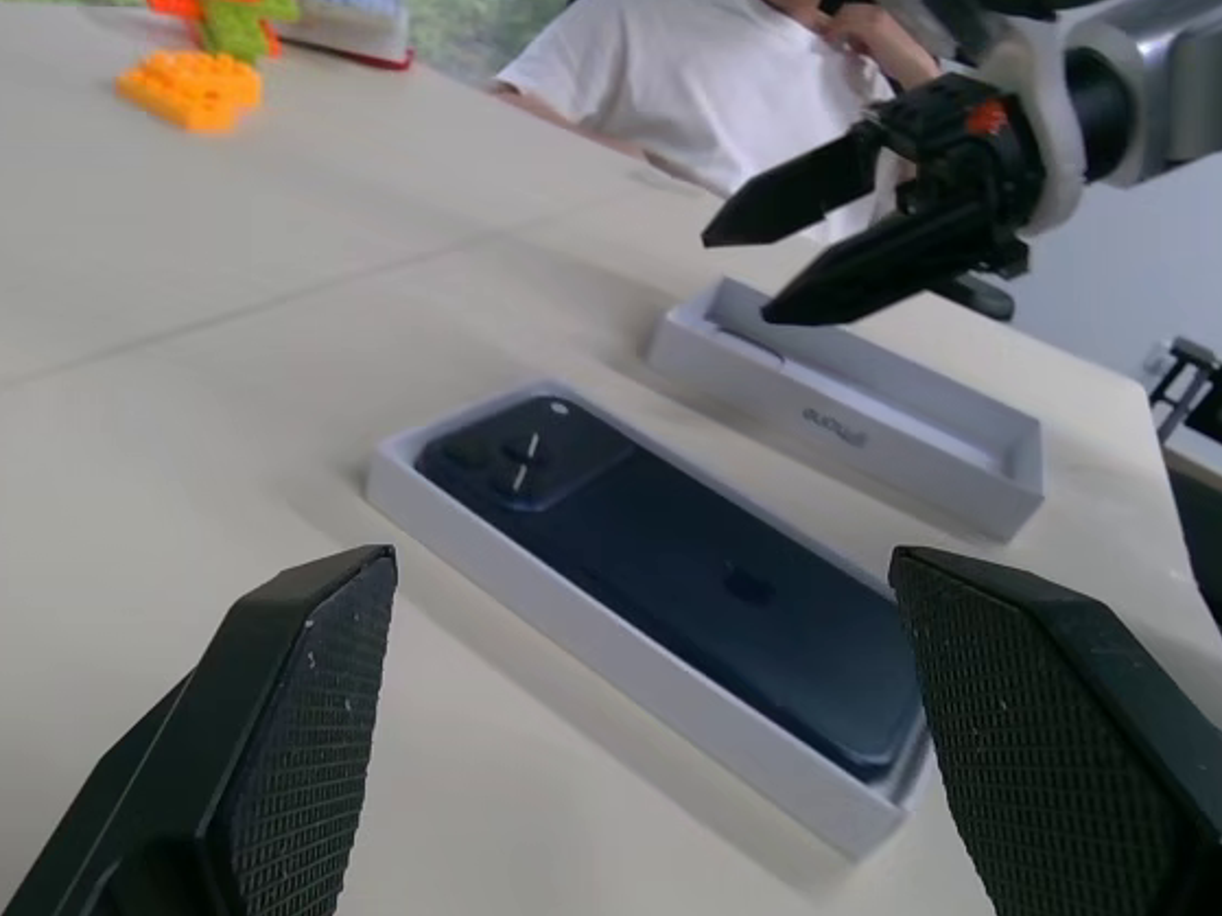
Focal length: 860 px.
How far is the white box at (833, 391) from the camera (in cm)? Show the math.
Actual size: about 18.0 cm
Edges: (669, 312), (1042, 491)
Apparent size = sqrt((1042 - 669)^2 + (491 - 312)^2) = 414 px
Distance from the camera = focal length * actual size / apparent size = 860 * 18.0 / 414 = 37.4 cm
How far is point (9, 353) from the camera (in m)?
0.265
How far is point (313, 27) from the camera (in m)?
0.616
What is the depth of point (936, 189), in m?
0.286
